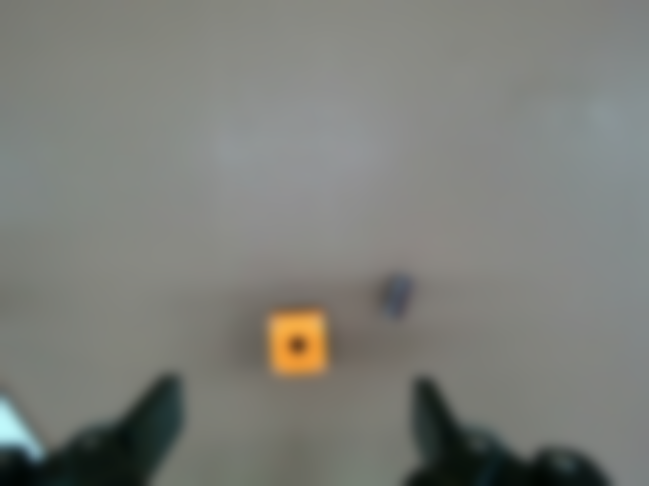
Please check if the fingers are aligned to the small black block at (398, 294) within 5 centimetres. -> Nope
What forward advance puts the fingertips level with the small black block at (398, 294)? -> Roughly 39.4 centimetres
